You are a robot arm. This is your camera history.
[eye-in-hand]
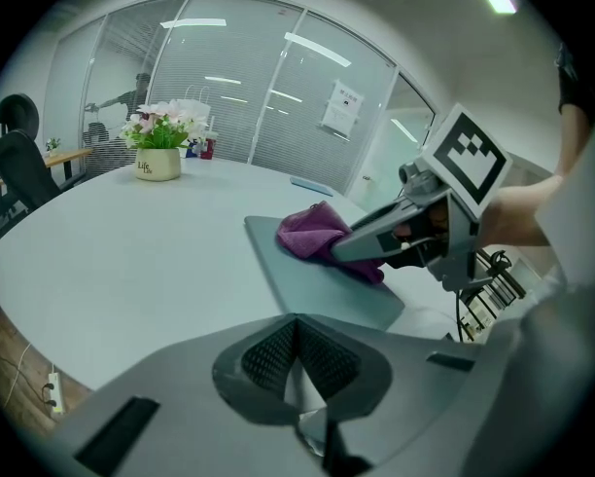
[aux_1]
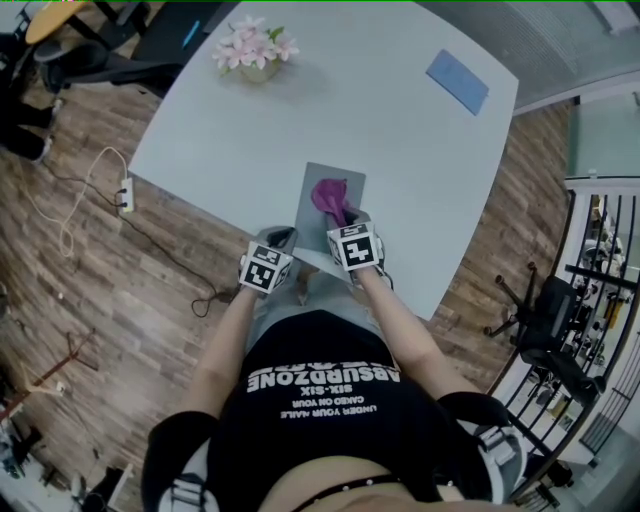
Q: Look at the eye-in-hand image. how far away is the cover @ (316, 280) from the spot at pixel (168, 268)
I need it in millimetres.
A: 154 mm
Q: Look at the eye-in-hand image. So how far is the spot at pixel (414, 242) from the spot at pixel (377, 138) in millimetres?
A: 2094 mm
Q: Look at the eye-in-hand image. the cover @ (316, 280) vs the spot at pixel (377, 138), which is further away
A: The spot at pixel (377, 138)
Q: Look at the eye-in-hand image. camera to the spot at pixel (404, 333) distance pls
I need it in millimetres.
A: 134 mm
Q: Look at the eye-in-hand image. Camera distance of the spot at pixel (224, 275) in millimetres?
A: 133 mm
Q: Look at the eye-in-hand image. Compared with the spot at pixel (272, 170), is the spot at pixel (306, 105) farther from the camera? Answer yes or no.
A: Yes
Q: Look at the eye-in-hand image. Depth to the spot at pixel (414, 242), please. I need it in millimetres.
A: 115 mm
